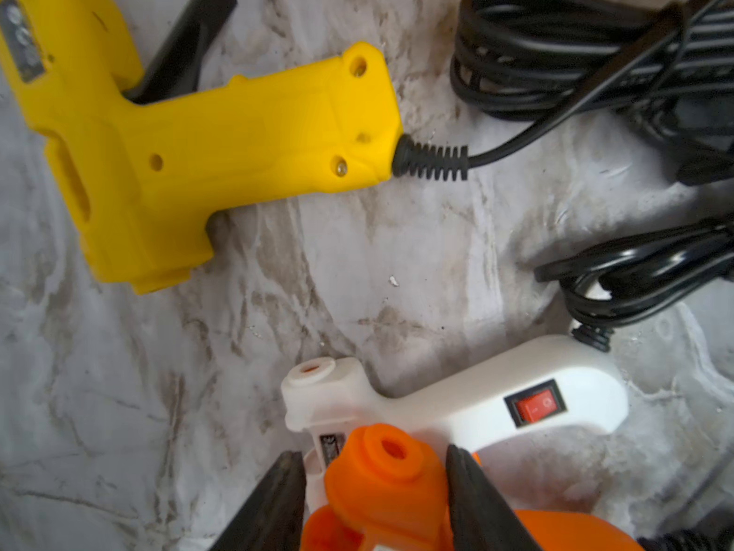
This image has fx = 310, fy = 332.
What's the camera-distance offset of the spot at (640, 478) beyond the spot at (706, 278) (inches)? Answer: around 1.2 in
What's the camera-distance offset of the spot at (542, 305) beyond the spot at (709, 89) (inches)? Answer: around 1.3 in
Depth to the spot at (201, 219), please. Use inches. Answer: around 4.2 in
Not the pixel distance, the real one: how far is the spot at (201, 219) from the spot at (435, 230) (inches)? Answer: around 3.1 in
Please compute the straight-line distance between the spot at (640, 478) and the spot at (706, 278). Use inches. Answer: around 3.1 in
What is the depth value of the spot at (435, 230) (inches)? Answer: around 4.4 in
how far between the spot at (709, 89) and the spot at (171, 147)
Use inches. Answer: around 5.6 in
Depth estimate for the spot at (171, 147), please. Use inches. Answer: around 3.8 in
